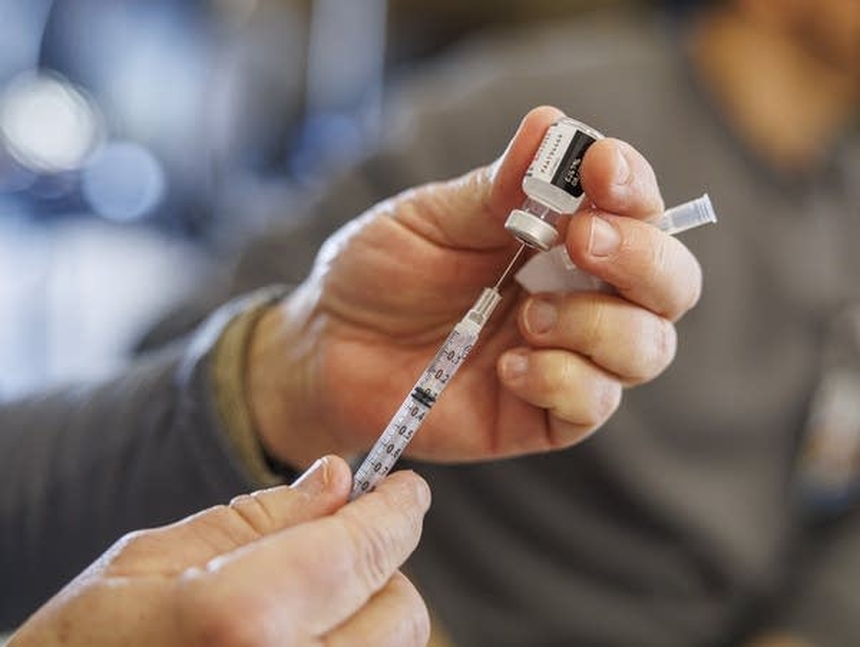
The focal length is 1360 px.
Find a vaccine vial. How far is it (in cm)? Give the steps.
Location: (552, 182)
Endpoints: (526, 244), (578, 121)
Apparent span = √((578 − 526)² + (244 − 121)²) = 134 px
Actual span ≈ 3.2 cm
Depth = focal length × actual span ÷ apparent span = 1360 × 3.2 ÷ 134 = 32.5 cm
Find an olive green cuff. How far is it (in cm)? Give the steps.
Location: (237, 390)
Endpoints: (248, 297), (255, 485)
Apparent span = √((255 − 248)² + (485 − 297)²) = 188 px
Actual span ≈ 5.5 cm
Depth = focal length × actual span ÷ apparent span = 1360 × 5.5 ÷ 188 = 39.8 cm
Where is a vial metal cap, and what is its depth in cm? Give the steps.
Location: (532, 230)
Endpoints: (508, 217), (555, 241)
Apparent span = √((555 − 508)² + (241 − 217)²) = 53 px
Actual span ≈ 1.3 cm
Depth = focal length × actual span ÷ apparent span = 1360 × 1.3 ÷ 53 = 33.4 cm
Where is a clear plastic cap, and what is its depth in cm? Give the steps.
Location: (685, 215)
Endpoints: (654, 225), (713, 207)
Apparent span = √((713 − 654)² + (225 − 207)²) = 62 px
Actual span ≈ 1.6 cm
Depth = focal length × actual span ÷ apparent span = 1360 × 1.6 ÷ 62 = 35.1 cm
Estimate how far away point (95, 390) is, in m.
0.43
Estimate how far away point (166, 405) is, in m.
0.41
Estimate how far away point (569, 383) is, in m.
0.35
